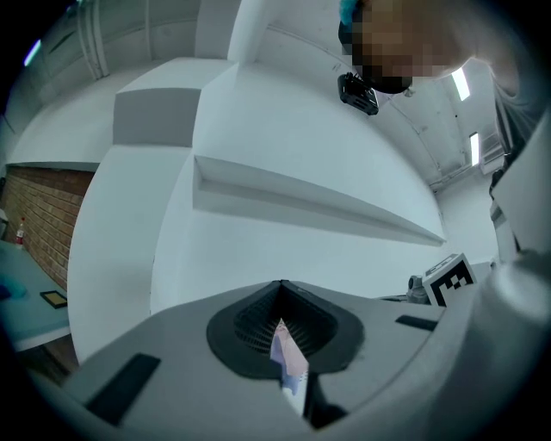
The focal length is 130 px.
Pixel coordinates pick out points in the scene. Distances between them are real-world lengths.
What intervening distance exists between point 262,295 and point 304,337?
0.137 feet

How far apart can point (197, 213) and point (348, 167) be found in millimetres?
826

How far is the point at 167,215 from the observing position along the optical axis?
30.0 centimetres

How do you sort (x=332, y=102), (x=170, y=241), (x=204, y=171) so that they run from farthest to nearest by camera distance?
1. (x=332, y=102)
2. (x=204, y=171)
3. (x=170, y=241)

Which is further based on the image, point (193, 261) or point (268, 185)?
point (268, 185)

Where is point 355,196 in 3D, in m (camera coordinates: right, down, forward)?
(0.409, -0.113, 0.622)

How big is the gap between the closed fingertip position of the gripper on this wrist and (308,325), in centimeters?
4.8

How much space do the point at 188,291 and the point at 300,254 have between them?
0.498m

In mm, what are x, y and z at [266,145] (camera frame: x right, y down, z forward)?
(-47, -310, 513)

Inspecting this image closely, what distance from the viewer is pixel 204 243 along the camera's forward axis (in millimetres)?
472

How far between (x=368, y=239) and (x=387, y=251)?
0.300 metres

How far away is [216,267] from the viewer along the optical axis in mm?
462

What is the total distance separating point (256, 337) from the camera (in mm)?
62

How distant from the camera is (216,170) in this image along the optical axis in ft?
1.595

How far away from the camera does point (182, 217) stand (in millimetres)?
397

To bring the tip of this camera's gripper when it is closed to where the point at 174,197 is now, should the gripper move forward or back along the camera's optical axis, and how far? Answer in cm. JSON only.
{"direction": "forward", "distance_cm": 21.5}

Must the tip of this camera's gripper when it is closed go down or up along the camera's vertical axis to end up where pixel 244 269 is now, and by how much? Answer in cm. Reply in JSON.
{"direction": "down", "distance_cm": 15.2}

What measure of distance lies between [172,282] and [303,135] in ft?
2.879

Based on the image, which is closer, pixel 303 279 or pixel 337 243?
pixel 303 279

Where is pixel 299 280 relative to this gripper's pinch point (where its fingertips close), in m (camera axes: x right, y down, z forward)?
(0.091, 0.230, 0.445)

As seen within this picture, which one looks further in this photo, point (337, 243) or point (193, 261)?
point (337, 243)

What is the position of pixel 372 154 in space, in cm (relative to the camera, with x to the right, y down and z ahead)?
(83.7, -56.3, 93.2)

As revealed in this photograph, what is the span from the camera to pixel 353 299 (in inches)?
2.47

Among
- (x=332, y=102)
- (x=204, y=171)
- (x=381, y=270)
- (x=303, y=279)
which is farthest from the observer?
(x=332, y=102)

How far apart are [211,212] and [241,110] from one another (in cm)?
53.5

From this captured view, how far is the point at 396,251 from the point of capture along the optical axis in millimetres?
913

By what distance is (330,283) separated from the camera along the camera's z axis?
60.1 centimetres
